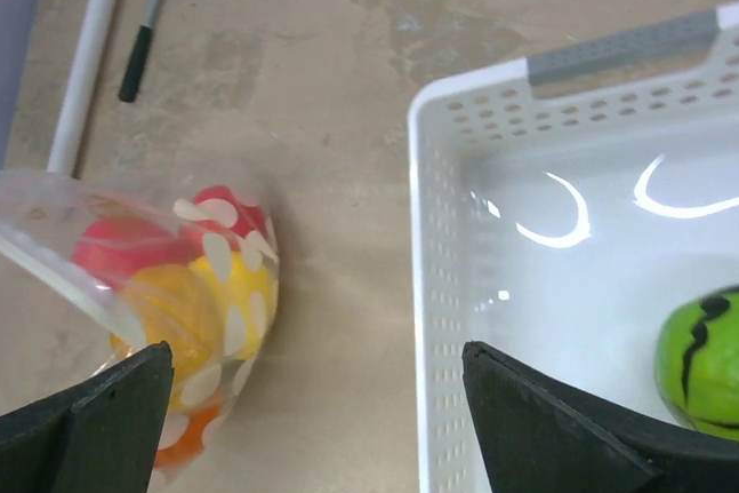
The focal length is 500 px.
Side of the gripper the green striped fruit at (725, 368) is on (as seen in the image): right
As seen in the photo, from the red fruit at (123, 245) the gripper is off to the right.
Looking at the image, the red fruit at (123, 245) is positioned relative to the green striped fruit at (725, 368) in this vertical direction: up.
